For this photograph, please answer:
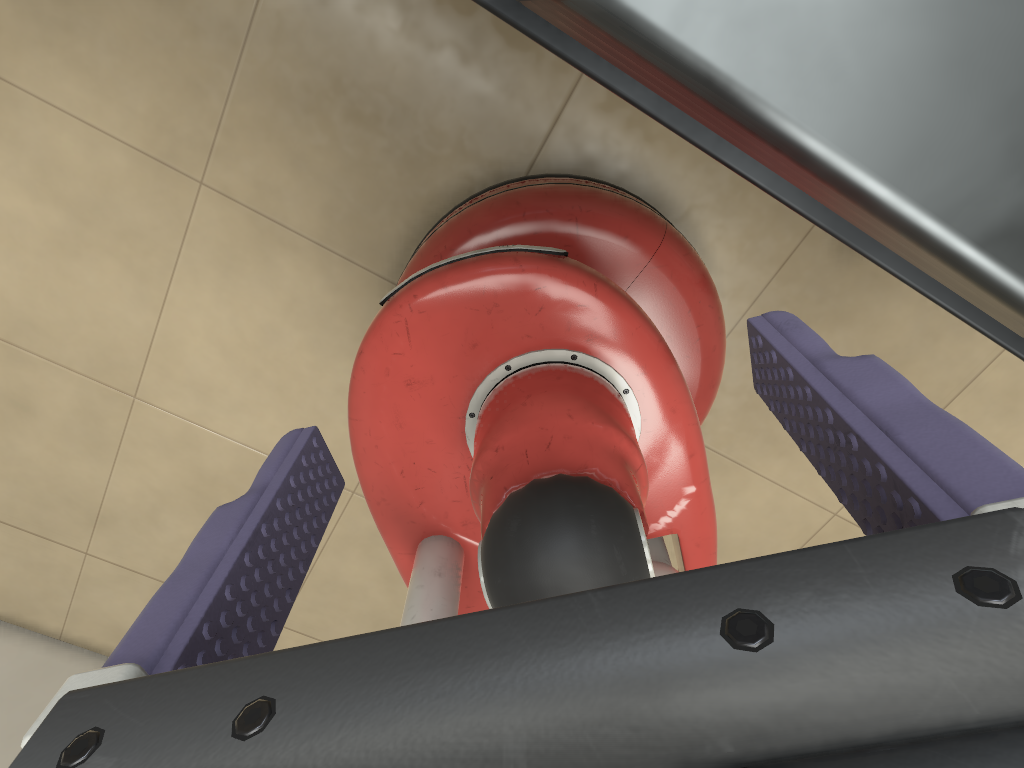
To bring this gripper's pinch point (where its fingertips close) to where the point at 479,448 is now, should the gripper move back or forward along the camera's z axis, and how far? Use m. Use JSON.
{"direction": "forward", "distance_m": 0.322}

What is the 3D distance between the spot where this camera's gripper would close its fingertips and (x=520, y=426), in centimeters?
31.3

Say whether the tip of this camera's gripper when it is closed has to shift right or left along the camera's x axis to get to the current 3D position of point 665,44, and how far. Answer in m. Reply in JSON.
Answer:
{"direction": "right", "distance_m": 0.032}

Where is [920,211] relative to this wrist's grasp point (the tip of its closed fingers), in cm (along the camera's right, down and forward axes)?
(10.3, -5.2, 0.5)

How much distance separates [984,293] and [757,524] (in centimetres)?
103.6

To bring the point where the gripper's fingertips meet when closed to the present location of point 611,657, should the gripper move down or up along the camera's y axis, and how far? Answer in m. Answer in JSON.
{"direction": "down", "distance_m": 0.020}

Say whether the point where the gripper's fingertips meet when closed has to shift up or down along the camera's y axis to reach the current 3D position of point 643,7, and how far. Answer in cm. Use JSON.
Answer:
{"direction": "up", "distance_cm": 9.3}

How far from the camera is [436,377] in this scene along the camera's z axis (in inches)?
21.39

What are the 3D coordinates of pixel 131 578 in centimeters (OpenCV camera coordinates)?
(-76.6, 39.1, 119.3)

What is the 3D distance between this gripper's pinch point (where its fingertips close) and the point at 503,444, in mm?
312

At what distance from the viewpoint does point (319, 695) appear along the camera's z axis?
0.062m

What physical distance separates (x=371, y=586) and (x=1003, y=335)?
1155mm

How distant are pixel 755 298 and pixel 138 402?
3.380ft

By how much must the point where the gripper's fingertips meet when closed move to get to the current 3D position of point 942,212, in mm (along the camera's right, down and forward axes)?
(109, -51, 4)

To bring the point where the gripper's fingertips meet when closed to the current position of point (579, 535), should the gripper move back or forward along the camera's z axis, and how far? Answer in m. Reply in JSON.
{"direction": "forward", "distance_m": 0.208}

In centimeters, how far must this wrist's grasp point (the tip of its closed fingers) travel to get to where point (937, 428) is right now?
8.7

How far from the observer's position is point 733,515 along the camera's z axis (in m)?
1.106

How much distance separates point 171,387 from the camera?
99.7 centimetres

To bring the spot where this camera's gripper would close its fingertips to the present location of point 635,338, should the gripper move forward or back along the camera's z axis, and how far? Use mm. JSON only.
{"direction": "forward", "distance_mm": 374}

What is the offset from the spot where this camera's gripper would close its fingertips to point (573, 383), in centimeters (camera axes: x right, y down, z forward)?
(4.6, -0.6, 34.1)
